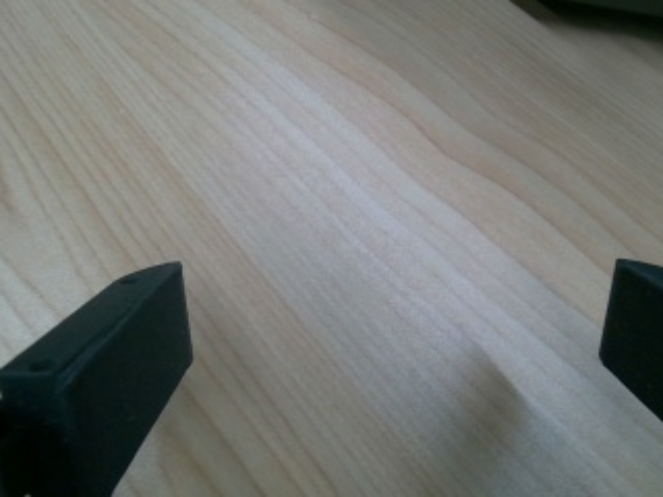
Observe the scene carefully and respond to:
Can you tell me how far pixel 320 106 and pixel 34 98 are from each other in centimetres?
8.0

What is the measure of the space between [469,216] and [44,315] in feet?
0.367

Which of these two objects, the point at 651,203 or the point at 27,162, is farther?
the point at 651,203

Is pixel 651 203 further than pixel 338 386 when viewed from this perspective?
Yes

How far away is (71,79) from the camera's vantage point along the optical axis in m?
0.133

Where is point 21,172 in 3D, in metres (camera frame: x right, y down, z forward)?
(-0.079, -0.019, 0.118)

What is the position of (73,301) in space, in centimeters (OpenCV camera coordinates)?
(-5.9, 1.2, 10.5)

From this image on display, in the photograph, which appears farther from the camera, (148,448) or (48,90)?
(48,90)

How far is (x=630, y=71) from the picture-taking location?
175 mm

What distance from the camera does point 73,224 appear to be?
0.113 metres

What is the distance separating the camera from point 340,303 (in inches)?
4.50

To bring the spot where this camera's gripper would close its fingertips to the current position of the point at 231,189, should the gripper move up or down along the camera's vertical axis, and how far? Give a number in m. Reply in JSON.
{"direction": "up", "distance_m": 0.025}

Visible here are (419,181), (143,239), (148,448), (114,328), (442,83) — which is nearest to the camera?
(114,328)

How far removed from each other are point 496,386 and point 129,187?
107 millimetres

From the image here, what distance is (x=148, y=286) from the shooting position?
7.5cm

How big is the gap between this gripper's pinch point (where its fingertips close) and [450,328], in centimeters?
2.1

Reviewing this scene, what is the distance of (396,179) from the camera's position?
13.4 cm

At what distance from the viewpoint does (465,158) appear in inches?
5.57

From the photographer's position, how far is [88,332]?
2.51 inches

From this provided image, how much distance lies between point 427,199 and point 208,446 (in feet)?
0.283

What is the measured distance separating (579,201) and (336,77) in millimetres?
89

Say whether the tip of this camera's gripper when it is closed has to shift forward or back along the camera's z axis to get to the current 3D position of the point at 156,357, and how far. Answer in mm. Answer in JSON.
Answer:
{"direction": "back", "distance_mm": 37}

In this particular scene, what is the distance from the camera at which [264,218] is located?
12.2cm

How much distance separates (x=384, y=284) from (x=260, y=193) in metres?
0.042

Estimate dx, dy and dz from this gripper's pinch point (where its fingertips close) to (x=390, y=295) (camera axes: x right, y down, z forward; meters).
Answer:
(0.001, 0.004, 0.005)

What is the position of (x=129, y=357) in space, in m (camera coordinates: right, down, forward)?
(-0.030, 0.016, 0.068)

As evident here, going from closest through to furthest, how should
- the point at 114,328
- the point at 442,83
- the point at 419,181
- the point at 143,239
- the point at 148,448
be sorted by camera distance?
the point at 114,328, the point at 148,448, the point at 143,239, the point at 419,181, the point at 442,83
